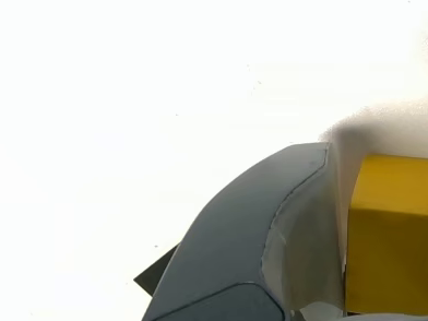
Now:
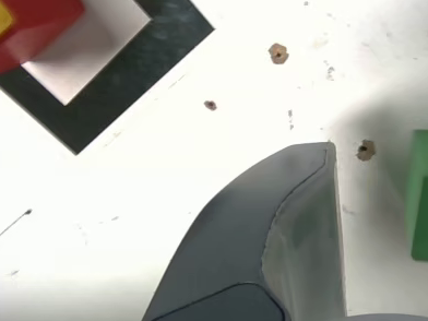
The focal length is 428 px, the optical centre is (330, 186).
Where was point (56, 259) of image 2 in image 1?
out of view
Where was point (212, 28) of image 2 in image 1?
out of view
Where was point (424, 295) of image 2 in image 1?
out of view
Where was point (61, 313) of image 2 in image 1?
out of view
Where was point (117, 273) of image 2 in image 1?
out of view
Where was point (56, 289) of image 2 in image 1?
out of view
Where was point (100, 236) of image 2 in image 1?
out of view
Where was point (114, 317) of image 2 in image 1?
out of view
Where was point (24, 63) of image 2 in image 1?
out of view
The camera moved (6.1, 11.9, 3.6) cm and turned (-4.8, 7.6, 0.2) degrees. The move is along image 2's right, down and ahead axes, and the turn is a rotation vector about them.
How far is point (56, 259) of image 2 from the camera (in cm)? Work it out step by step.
In image 1: out of view, so can't triangulate
Estimated depth ≈ 24.3 cm
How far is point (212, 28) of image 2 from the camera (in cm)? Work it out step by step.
In image 1: out of view, so can't triangulate
Estimated depth ≈ 16.9 cm
